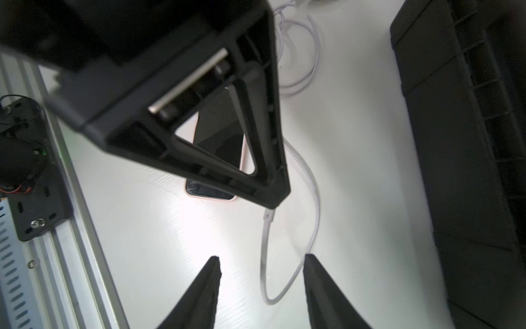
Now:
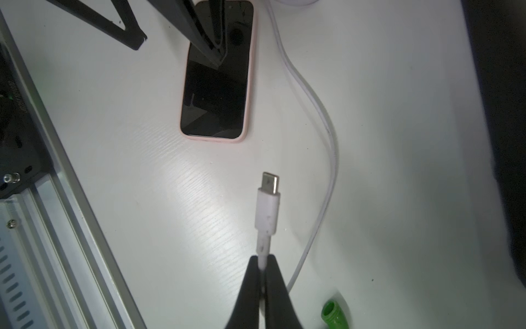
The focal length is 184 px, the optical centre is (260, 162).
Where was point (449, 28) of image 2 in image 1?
[397, 121]
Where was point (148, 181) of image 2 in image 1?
[154, 230]
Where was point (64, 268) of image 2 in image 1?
[73, 306]
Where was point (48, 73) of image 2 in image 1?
[77, 132]
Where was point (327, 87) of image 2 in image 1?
[304, 161]
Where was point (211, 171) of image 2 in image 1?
[208, 224]
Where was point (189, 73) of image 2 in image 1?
[196, 142]
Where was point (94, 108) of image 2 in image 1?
[114, 165]
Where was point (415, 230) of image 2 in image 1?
[372, 283]
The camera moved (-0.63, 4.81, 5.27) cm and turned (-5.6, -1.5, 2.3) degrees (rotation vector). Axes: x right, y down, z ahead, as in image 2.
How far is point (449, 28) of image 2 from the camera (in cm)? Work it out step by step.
Same point in image 1: (397, 121)
Lens distortion: small, but non-square pixels can throw off triangulation
Estimated depth ≈ 20.0 cm
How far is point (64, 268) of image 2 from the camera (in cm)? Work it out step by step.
Same point in image 1: (73, 306)
Lens distortion: small, but non-square pixels can throw off triangulation
Estimated depth ≈ 21.6 cm
